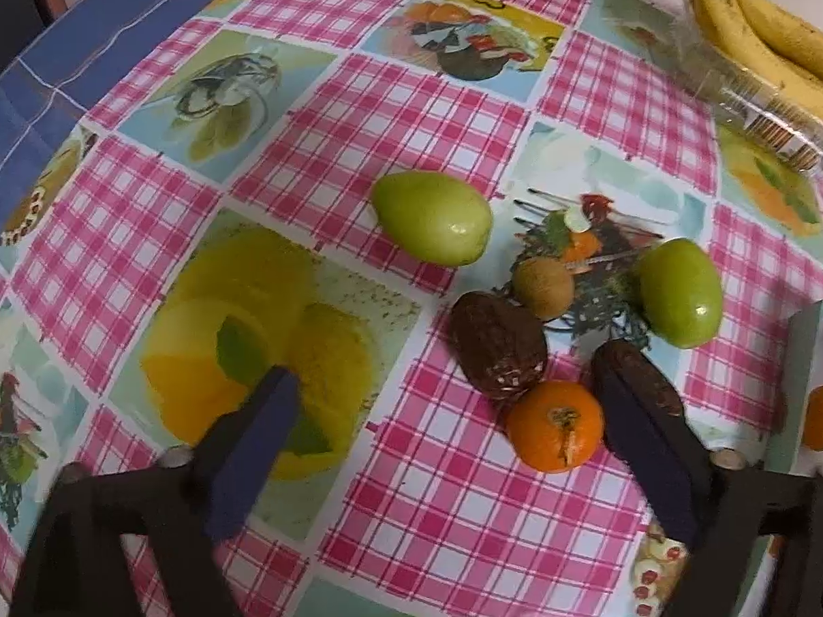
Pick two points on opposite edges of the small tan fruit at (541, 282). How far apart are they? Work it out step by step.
Actual span ≈ 2.8 cm
Edges: (519, 262), (568, 307)
Span in the image = √((568 - 519)² + (307 - 262)²) = 67 px
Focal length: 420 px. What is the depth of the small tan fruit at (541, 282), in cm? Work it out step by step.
Depth = focal length · actual span / span in the image = 420 · 2.8 / 67 = 17.6 cm
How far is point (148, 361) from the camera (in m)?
0.152
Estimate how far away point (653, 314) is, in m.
0.170
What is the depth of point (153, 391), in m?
0.146
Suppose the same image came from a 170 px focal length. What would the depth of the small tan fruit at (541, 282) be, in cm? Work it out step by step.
Depth = focal length · actual span / span in the image = 170 · 2.8 / 67 = 7.1 cm
